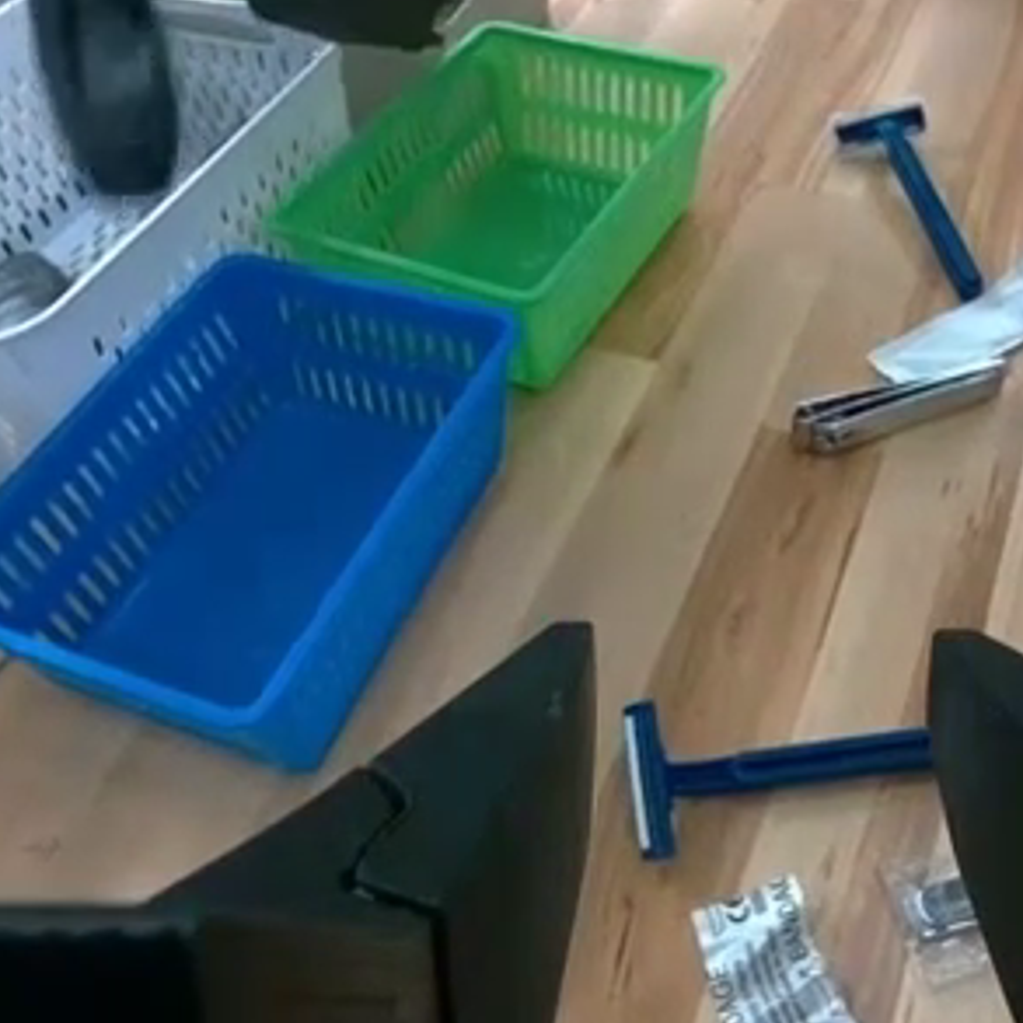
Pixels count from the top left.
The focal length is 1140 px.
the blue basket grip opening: 11.4 centimetres
